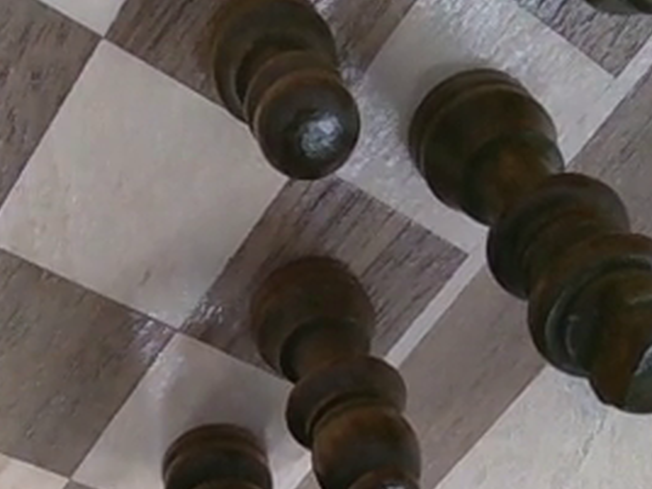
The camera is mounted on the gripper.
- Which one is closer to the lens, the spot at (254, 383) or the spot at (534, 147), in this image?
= spot at (534, 147)
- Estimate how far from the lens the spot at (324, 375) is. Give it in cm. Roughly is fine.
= 12
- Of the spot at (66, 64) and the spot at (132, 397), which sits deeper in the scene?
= spot at (132, 397)
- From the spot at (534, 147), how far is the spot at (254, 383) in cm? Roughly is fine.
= 6
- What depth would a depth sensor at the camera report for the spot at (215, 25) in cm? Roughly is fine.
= 12
